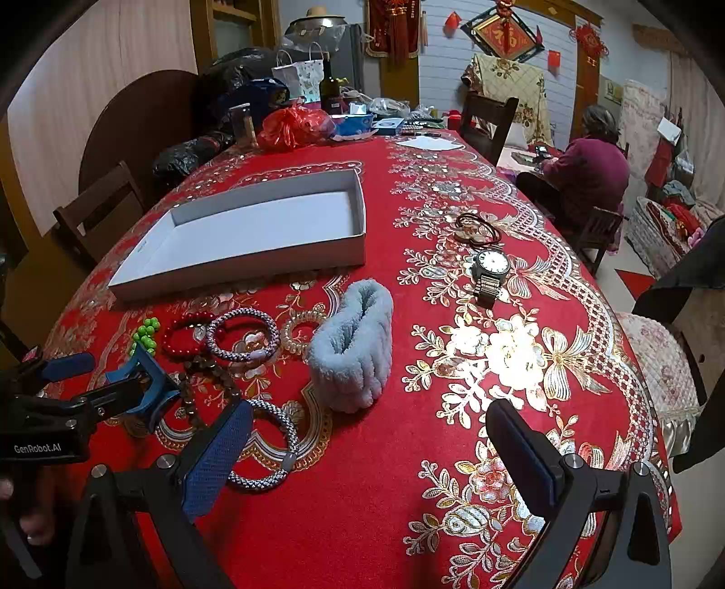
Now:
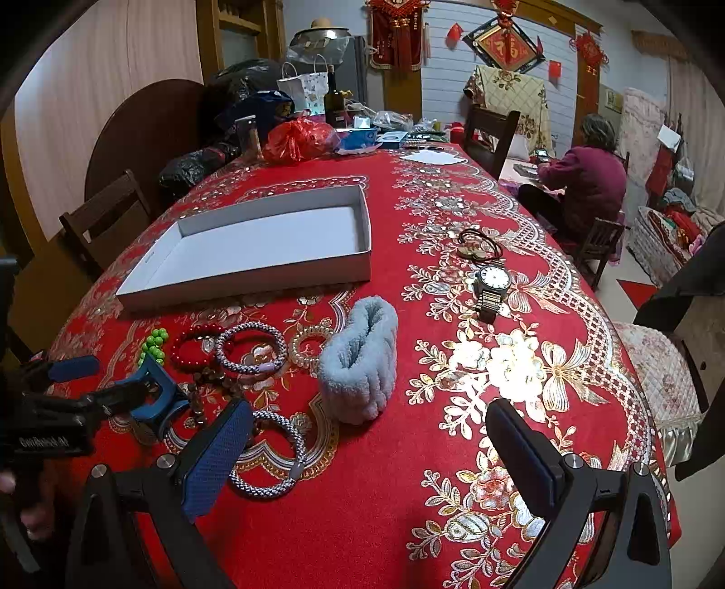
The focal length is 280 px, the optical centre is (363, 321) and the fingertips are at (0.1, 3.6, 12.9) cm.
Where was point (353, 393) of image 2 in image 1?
[345, 380]
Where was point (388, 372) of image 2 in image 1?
[382, 357]
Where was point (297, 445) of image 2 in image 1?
[289, 435]
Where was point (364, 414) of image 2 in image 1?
[358, 402]
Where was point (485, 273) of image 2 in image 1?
[483, 257]
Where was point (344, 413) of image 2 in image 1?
[336, 401]
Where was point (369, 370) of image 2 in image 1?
[362, 355]
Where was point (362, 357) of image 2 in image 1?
[355, 342]
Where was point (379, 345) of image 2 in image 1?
[372, 330]
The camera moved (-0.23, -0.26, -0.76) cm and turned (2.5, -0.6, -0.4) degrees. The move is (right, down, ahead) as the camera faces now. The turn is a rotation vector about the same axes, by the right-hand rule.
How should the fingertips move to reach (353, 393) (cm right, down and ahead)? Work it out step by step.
Match in image 1: (345, 380)
Lens distortion: small
With the camera's turn undone = (345, 380) rotated by (-2.5, 0.6, 0.4) degrees = (347, 393)
Shift in x = 347 - 353 = -6 px, too small to triangulate
Depth by eye ≈ 14.8 cm
Right of the camera = (x - centre x) * depth / focal length = (353 - 363) * 14.8 / 280 = -0.5 cm
Down from the camera = (y - centre y) * depth / focal length = (393 - 321) * 14.8 / 280 = 3.8 cm
Offset = (right, down, depth) - fingertips = (-0.5, 3.8, 14.8) - (0.1, 3.6, 12.9) = (-0.6, 0.2, 1.9) cm
Would closing now pinch that exact spot? no
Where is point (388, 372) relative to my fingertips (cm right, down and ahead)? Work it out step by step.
Match in image 1: (382, 357)
Lens distortion: small
With the camera's turn undone = (382, 357) rotated by (-2.5, 0.6, 0.4) degrees = (385, 370)
Shift in x = 385 - 388 = -3 px, too small to triangulate
Depth by eye ≈ 16.8 cm
Right of the camera = (x - centre x) * depth / focal length = (388 - 363) * 16.8 / 280 = 1.5 cm
Down from the camera = (y - centre y) * depth / focal length = (372 - 321) * 16.8 / 280 = 3.1 cm
Offset = (right, down, depth) - fingertips = (1.5, 3.1, 16.8) - (0.1, 3.6, 12.9) = (1.4, -0.5, 3.9) cm
Would closing now pinch that exact spot? no
